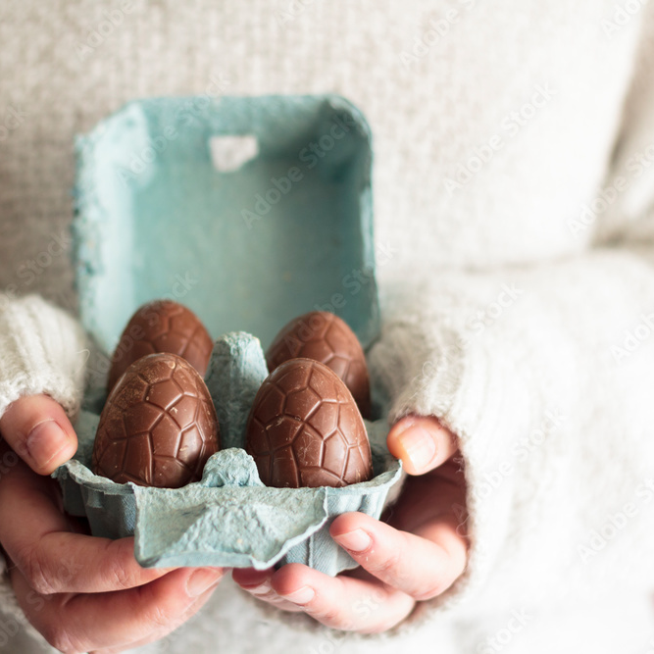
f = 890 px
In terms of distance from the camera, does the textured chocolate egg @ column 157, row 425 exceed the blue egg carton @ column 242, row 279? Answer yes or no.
no

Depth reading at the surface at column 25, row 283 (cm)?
34.9

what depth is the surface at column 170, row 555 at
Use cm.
20.8

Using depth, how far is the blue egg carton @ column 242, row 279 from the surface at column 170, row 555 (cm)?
16.1

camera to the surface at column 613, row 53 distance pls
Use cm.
36.6

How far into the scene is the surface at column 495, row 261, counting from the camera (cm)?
36.6

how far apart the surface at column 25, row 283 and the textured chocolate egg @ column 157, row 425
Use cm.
13.1

